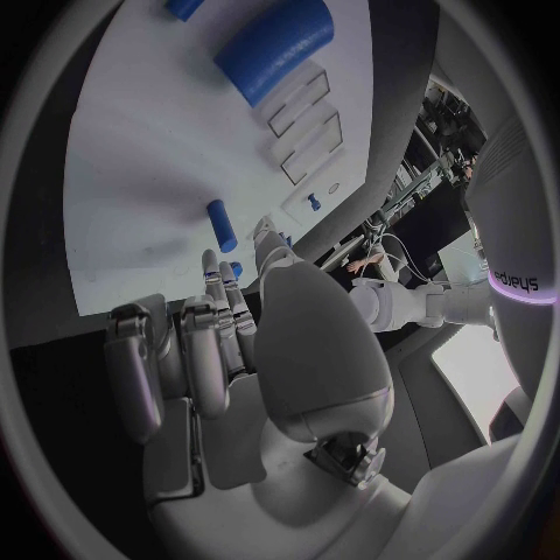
Pixel (212, 183) vs pixel (193, 242), which is nearer the lens? pixel (212, 183)
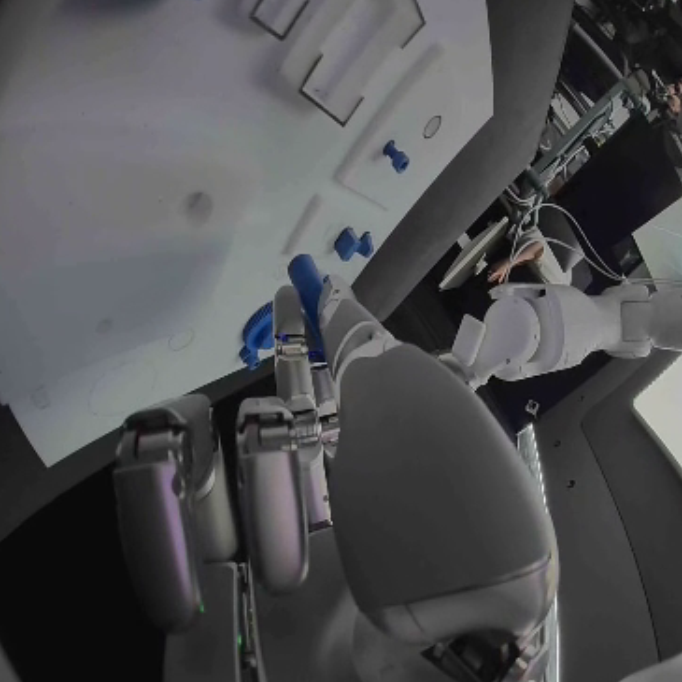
Pixel (169, 195) vs pixel (370, 99), which is nearer the lens? pixel (169, 195)
